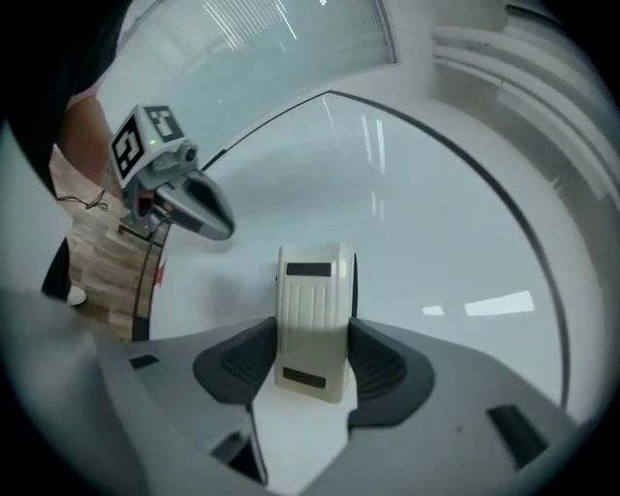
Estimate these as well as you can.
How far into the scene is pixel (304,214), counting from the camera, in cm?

21 centimetres

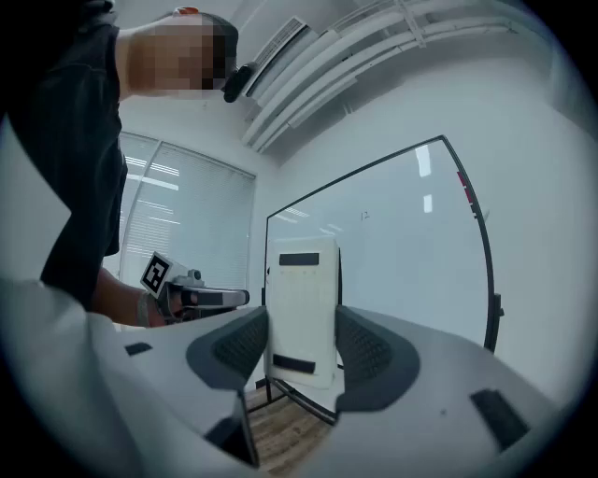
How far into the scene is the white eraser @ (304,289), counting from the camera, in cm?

10 centimetres

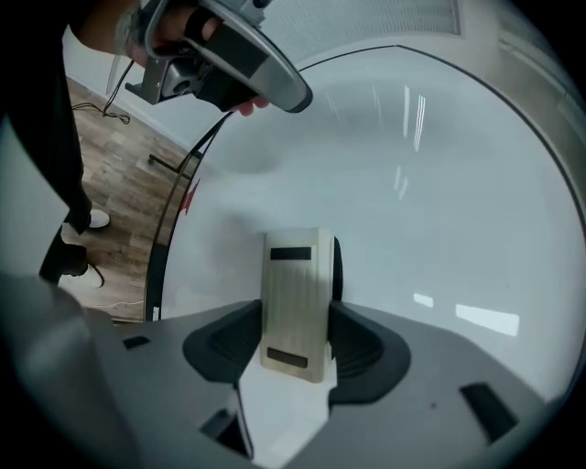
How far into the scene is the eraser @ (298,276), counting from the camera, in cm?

9 centimetres

